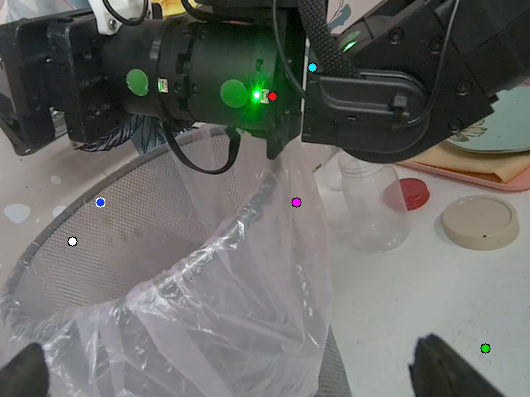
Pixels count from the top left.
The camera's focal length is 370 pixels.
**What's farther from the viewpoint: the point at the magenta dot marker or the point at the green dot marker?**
point at the green dot marker

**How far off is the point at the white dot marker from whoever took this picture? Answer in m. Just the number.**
0.346

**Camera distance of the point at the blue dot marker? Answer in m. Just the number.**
0.372

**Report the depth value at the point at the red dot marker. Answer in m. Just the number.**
0.186

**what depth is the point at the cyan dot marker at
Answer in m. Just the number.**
0.177

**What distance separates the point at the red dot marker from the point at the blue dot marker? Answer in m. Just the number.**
0.261

